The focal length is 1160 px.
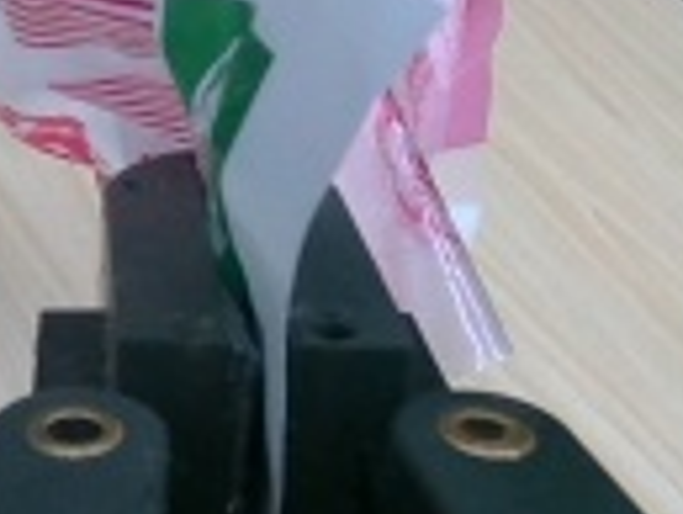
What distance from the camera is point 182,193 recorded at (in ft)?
0.356

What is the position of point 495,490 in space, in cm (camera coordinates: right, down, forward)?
(0.8, 1.3, 7.1)

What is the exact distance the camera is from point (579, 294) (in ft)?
1.324

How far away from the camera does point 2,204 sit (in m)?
0.337

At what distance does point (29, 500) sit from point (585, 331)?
0.340 meters

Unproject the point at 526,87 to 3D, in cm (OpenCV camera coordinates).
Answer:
(7.2, -6.9, 48.2)

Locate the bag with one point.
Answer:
(235, 45)

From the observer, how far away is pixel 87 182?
357 millimetres

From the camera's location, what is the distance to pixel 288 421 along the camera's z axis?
81mm

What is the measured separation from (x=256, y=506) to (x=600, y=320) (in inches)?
12.71

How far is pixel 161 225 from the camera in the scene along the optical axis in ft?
0.318

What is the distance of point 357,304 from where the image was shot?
0.085 m

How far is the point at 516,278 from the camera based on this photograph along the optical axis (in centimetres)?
39.8
